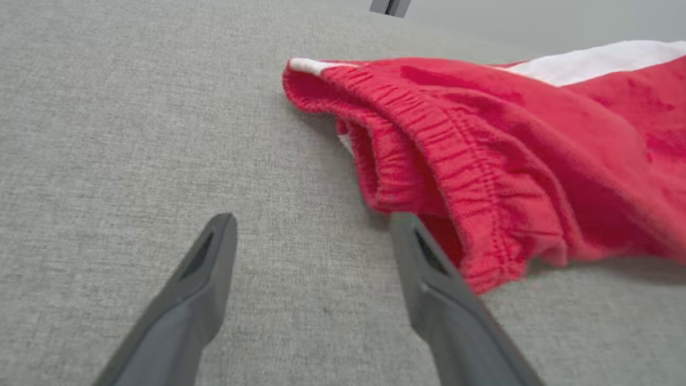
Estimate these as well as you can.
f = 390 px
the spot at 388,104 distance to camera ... 15.5 centimetres
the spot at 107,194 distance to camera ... 13.4 centimetres
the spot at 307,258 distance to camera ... 13.9 centimetres
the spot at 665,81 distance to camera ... 23.9 centimetres
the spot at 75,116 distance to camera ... 15.5 centimetres
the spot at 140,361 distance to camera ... 6.2 centimetres
